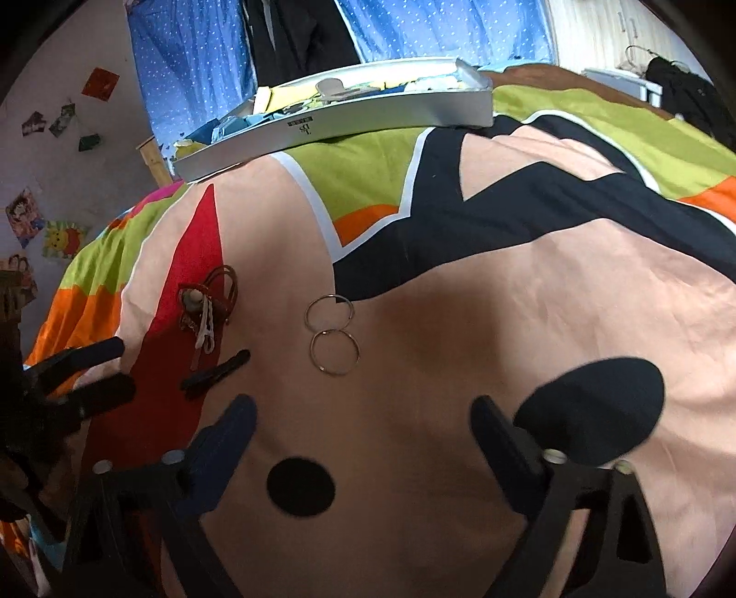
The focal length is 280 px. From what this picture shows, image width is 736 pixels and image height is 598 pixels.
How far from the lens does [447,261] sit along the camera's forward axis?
0.535ft

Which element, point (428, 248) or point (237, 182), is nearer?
point (428, 248)

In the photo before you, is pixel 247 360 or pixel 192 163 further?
pixel 192 163

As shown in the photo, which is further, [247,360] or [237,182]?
[237,182]

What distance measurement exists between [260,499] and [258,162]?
283 millimetres

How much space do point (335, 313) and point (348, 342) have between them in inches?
0.88

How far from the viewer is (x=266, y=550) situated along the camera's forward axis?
8.1 centimetres

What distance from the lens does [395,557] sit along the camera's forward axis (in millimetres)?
79

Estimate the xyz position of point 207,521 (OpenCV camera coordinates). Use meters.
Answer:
(-0.074, 0.095, 0.092)

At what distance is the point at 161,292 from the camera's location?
9.24 inches

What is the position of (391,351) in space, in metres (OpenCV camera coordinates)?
(0.015, 0.018, 0.157)

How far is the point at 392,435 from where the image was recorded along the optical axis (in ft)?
0.410

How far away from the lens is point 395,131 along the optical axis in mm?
196

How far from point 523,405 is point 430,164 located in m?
0.170

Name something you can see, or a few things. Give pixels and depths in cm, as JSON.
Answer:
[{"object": "colourful cotton bedspread", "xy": [460, 299], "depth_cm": 15.5}, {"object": "long silver-grey cardboard box", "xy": [336, 121], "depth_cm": 19.6}, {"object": "black hair clip", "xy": [215, 369], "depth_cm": 17.8}]

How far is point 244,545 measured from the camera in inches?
3.26

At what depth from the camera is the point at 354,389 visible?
145 millimetres

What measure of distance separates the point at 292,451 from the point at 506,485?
87 millimetres
